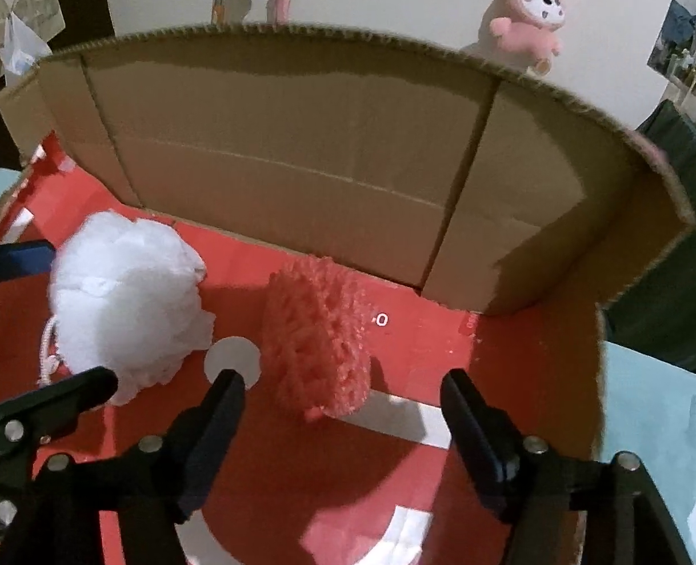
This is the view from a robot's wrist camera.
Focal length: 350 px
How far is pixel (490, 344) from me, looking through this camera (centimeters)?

18.8 centimeters

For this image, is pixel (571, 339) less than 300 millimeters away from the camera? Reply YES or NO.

YES

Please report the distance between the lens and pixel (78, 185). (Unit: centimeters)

20.4 centimeters

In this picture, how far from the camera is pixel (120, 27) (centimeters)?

85.9 centimeters

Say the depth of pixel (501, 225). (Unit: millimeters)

143 millimeters

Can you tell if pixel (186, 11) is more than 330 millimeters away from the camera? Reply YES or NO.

YES

